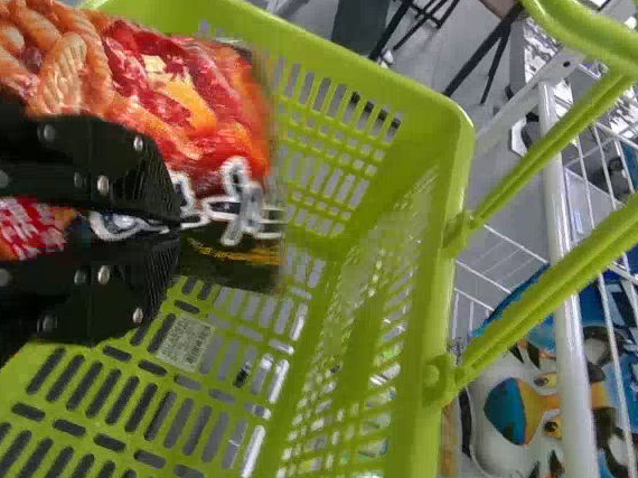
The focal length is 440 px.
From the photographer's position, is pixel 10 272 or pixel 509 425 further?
pixel 509 425

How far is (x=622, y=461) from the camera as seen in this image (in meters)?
0.301

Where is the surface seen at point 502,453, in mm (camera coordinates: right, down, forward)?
(151, 178, 363)

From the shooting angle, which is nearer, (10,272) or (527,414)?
(10,272)

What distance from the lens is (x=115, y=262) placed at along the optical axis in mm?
135

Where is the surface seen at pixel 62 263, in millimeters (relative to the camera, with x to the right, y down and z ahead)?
(-68, 7, 118)

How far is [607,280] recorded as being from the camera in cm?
35.9

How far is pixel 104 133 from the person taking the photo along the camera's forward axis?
129mm

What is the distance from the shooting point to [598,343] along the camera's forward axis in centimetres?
35.1

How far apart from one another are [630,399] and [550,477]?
0.273ft

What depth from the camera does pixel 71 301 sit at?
0.398 feet

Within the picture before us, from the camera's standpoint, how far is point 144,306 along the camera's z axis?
152 mm

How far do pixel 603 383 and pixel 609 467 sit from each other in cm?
5.9

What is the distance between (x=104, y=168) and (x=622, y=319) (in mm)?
382

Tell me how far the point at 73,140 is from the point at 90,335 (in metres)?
0.055

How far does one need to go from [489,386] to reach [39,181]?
0.394 metres

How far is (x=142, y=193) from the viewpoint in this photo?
0.480 ft

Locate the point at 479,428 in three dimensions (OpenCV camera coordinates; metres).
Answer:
(0.141, 0.167, 0.387)

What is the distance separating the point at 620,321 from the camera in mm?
344

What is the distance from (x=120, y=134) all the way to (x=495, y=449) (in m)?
0.376
